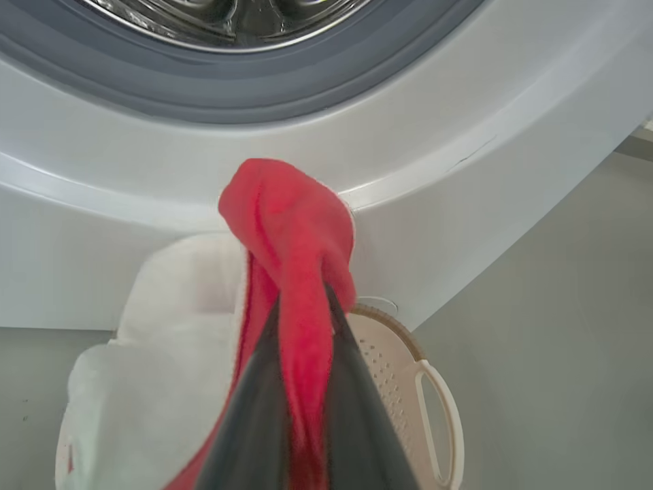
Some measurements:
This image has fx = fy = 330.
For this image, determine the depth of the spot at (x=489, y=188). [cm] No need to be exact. 27
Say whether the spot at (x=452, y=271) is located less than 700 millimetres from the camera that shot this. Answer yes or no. yes
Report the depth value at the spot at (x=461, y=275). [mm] 370
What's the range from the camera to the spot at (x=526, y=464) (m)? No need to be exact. 0.46
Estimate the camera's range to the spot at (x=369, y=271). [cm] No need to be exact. 35
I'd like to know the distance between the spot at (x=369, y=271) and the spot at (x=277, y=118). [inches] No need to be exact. 7
